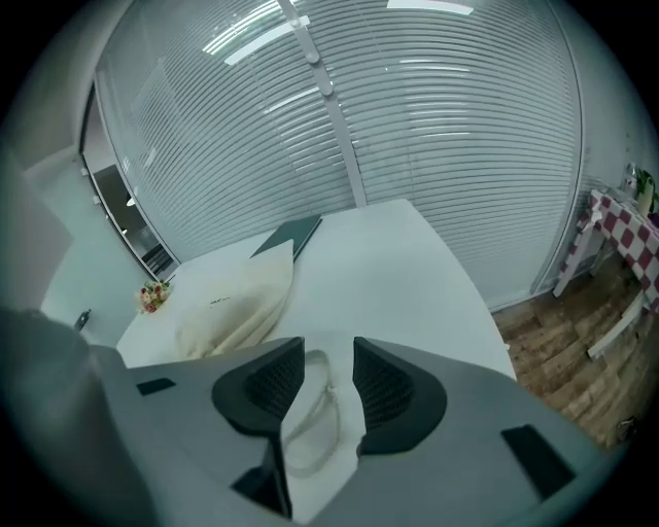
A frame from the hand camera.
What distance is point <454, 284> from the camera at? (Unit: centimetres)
16.7

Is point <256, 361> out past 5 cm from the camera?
Yes

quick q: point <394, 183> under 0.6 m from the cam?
Yes

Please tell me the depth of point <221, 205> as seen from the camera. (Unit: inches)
19.8

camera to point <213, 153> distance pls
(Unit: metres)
0.383

